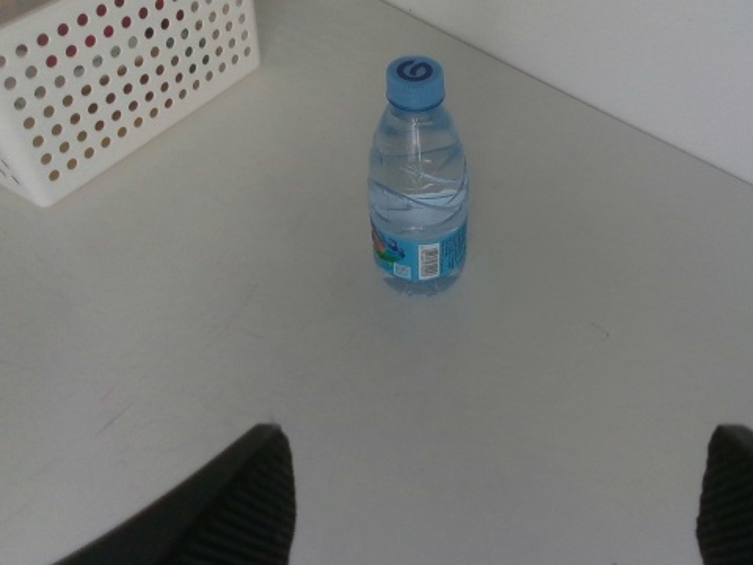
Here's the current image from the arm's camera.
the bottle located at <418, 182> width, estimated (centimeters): 6
